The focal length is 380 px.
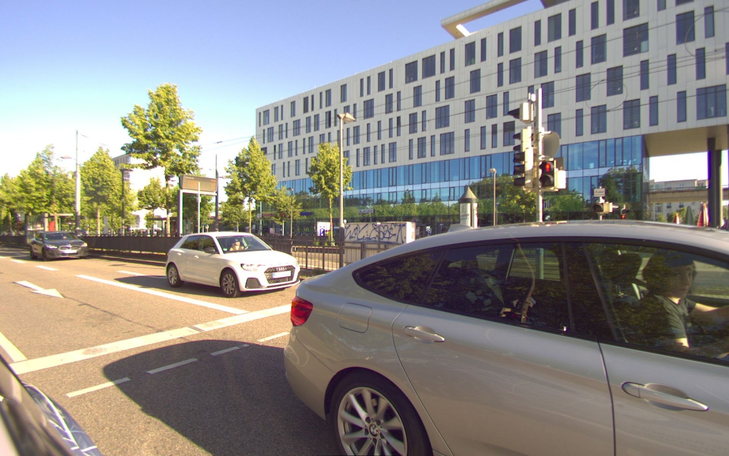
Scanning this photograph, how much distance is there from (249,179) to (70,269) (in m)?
17.6

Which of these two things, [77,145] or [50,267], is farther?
[77,145]

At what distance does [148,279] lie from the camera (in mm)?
11932

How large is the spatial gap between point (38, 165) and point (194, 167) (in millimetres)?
22173

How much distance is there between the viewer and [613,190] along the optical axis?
15.6m

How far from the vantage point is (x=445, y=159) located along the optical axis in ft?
159

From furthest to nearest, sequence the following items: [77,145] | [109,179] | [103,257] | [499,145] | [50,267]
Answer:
[499,145] → [77,145] → [109,179] → [103,257] → [50,267]

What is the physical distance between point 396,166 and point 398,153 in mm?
1745

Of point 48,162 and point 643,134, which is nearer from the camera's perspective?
point 48,162

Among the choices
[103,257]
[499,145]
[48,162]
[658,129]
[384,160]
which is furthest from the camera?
[384,160]

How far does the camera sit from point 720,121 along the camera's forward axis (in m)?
32.3

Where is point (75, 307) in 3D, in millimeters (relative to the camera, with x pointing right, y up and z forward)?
(-5747, -1594, 7685)

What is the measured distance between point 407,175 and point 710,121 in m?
30.6

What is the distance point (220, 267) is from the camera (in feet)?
27.5

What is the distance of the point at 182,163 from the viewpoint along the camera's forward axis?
58.4 feet

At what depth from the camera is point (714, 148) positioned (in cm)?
3648

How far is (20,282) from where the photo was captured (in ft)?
39.5

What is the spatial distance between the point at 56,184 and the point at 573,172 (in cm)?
4751

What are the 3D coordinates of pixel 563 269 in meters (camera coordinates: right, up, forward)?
(0.94, -0.19, 1.74)

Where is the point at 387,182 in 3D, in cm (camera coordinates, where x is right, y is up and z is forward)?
(415, 607, 5429)

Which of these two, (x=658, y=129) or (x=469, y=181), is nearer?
(x=658, y=129)

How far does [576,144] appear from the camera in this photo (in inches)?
1545

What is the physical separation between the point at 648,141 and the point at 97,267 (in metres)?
46.8
